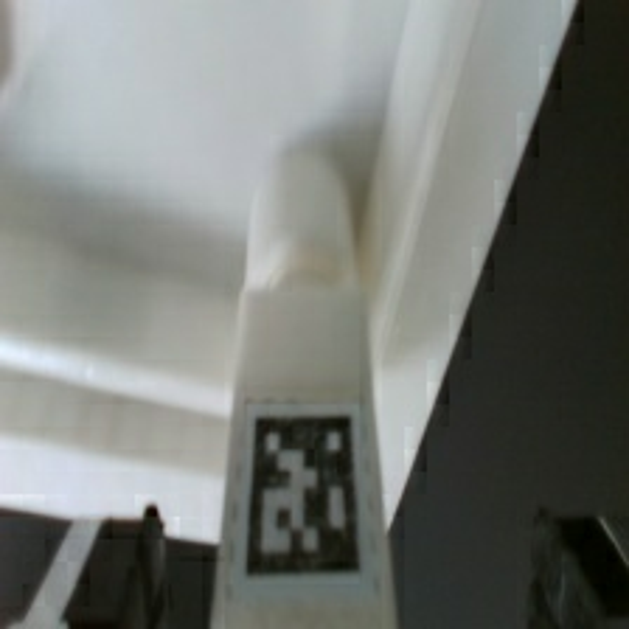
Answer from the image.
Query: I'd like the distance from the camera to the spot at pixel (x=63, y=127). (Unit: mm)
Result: 127 mm.
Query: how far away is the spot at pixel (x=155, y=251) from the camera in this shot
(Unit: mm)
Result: 144 mm.
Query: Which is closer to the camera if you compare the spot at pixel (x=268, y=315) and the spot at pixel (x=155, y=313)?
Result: The spot at pixel (x=268, y=315).
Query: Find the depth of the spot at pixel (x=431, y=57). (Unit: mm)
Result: 106 mm.
